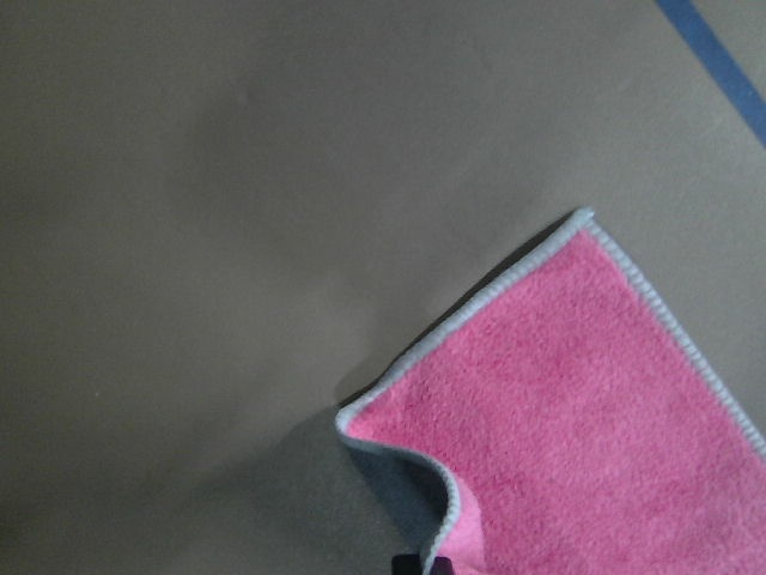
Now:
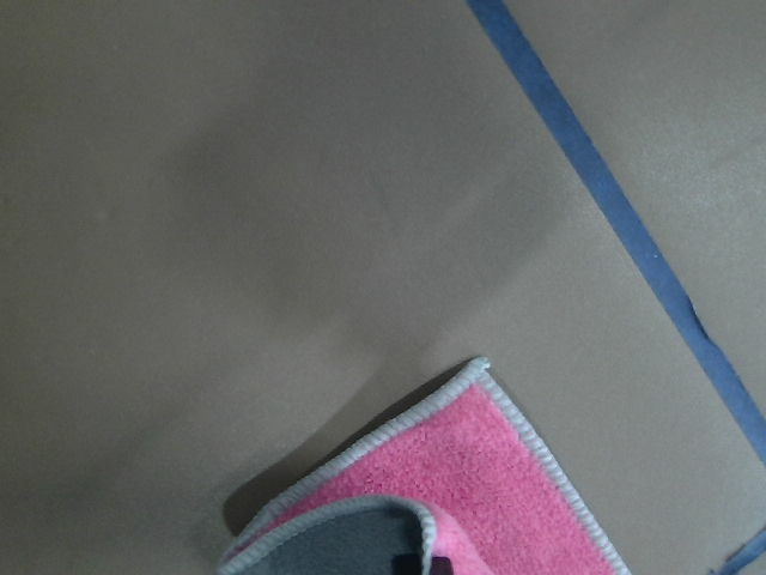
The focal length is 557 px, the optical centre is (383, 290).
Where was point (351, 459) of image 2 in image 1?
[470, 312]
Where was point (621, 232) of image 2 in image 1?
[712, 75]
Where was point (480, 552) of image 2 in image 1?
[598, 401]
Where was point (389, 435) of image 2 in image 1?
[504, 285]
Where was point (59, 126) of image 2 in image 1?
[199, 20]
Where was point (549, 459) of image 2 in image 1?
[659, 302]
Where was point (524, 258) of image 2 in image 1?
[620, 107]
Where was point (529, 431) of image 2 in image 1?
[637, 274]
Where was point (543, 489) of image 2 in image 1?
[655, 334]
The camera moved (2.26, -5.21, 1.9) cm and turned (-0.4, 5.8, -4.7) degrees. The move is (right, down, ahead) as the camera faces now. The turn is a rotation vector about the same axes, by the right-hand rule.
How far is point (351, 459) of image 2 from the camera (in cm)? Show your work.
Same point in image 1: (470, 312)
Lens distortion: small
Corrected for the turn = (470, 312) rotated by (0.4, -5.8, 4.7) degrees = (411, 313)
Shift in y = 313 - 459 = -146 px
Pixels from centre = 313 - 290 = 23 px
Depth = (focal length × move down - pixels from centre × move ahead) / shift = (557 × (-5.21) - 23 × 1.9) / (-146) = (-2901.97 - 43.7) / (-146) = -2945.67 / (-146) = 20.2 cm
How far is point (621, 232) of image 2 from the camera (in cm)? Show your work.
Same point in image 1: (712, 75)
Lens distortion: small
Corrected for the turn = (712, 75) rotated by (0.4, -5.8, 4.7) degrees = (656, 106)
Shift in y = 106 - 232 = -126 px
Pixels from centre = 106 - 290 = -184 px
Depth = (focal length × move down - pixels from centre × move ahead) / shift = (557 × (-5.21) - (-184) × 1.9) / (-126) = (-2901.97 - (-349.6)) / (-126) = -2552.37 / (-126) = 20.3 cm
